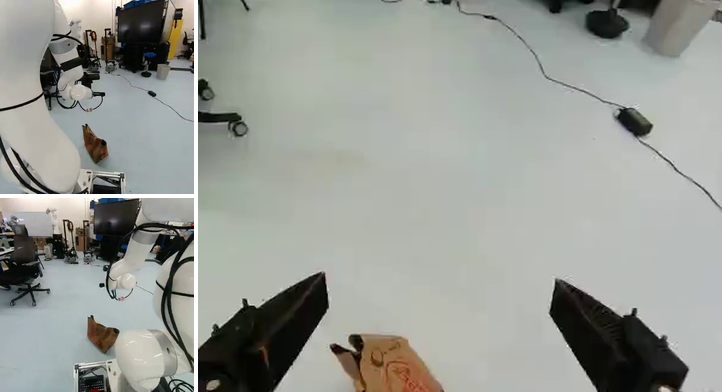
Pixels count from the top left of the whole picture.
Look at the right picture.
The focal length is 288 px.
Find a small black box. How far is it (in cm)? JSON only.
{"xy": [634, 121], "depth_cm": 150.5}
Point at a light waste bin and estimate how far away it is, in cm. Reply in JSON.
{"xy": [680, 18], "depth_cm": 187.6}
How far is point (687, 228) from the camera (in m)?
1.19
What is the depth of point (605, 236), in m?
1.15
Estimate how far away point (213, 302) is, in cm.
92.1
